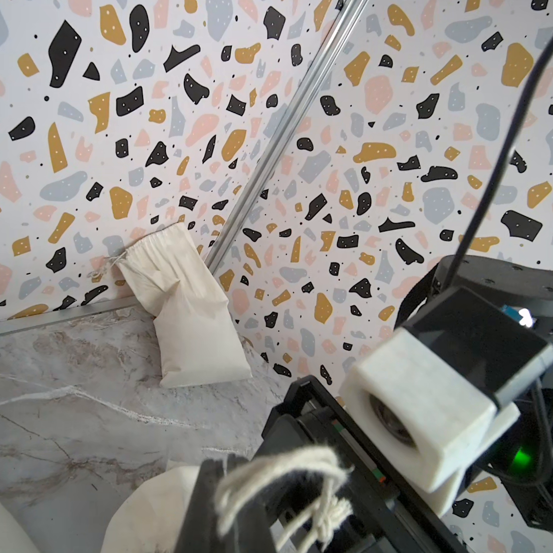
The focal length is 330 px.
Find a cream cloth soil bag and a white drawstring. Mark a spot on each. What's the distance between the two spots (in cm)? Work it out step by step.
Cream cloth soil bag: at (178, 291), depth: about 61.6 cm
White drawstring: at (234, 492), depth: about 7.5 cm
Offset across the image: about 9.8 cm
Depth offset = 61.6 - 7.5 = 54.1 cm
Distance = sqrt(offset across the image^2 + depth offset^2) = sqrt(9.8^2 + 54.1^2) = 55.0 cm
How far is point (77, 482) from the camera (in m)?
0.371
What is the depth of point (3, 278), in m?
0.458
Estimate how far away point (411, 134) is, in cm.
63.0
